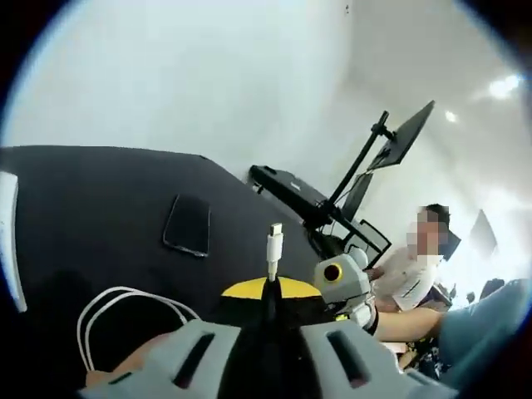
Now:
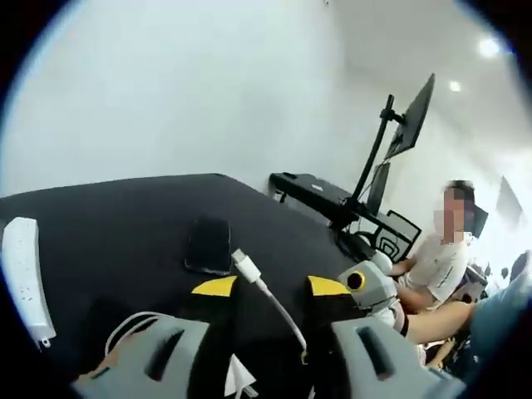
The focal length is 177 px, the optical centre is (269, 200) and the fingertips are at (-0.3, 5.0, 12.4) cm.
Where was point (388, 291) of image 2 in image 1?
[364, 286]
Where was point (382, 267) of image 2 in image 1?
[359, 262]
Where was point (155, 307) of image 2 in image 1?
[133, 284]
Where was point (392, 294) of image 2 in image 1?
[368, 290]
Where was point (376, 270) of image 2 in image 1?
[353, 264]
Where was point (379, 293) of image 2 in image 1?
[355, 288]
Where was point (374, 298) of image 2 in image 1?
[350, 291]
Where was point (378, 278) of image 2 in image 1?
[355, 272]
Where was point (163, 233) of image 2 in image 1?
[144, 206]
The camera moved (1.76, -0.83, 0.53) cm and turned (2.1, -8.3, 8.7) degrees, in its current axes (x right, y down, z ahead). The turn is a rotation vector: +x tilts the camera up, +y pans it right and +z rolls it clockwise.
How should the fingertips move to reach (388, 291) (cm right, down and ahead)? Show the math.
Same point in image 1: (364, 286)
Lens distortion: too large to triangulate
Estimated depth ≈ 15.7 cm
Right of the camera ≈ 14.5 cm
Down from the camera ≈ 11.0 cm
From the fingertips = (right, down, depth) − fingertips = (14.5, 11.0, 15.7) − (-0.3, 5.0, 12.4) = (14.8, 6.0, 3.3) cm
If I closed now, would that point be between the fingertips? no
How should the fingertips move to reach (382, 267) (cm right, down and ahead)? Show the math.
Same point in image 1: (359, 262)
Lens distortion: too large to triangulate
Estimated depth ≈ 19.1 cm
Right of the camera ≈ 15.4 cm
Down from the camera ≈ 9.0 cm
From the fingertips = (right, down, depth) − fingertips = (15.4, 9.0, 19.1) − (-0.3, 5.0, 12.4) = (15.7, 4.0, 6.7) cm
If I closed now, would that point be between the fingertips? no
